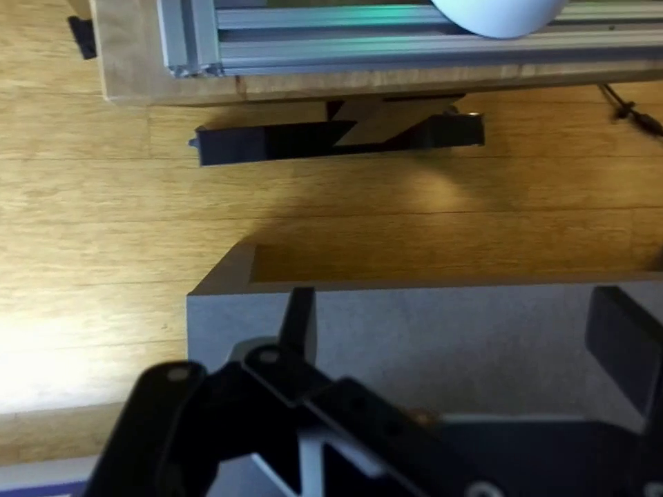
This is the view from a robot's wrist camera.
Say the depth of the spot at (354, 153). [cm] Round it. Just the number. 117
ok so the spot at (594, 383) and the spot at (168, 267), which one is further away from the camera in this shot spot at (168, 267)
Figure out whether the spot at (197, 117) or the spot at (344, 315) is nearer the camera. spot at (344, 315)
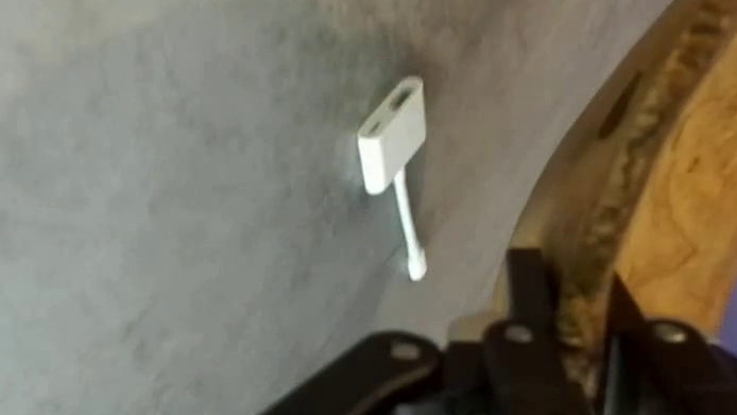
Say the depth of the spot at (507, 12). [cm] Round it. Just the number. 36
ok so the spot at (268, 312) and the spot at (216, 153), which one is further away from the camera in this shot spot at (268, 312)
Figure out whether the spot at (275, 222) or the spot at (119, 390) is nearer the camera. spot at (119, 390)
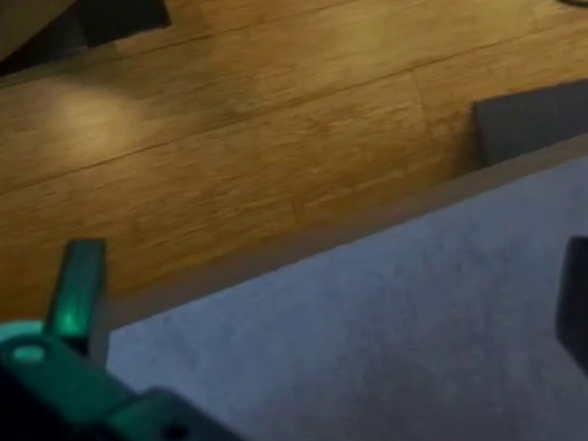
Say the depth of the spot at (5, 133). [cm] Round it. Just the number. 106
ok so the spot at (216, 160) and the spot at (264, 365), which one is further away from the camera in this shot spot at (216, 160)
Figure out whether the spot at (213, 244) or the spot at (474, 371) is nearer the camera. spot at (474, 371)
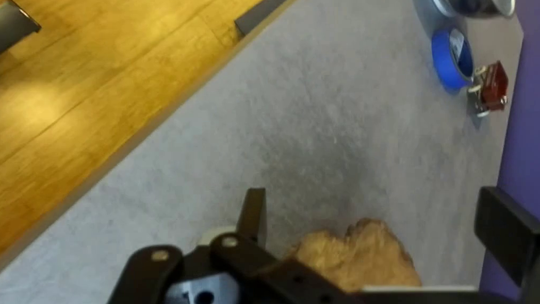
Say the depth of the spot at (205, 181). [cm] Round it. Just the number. 26
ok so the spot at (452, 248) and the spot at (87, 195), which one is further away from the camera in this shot spot at (452, 248)
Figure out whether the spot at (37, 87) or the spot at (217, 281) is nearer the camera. spot at (217, 281)
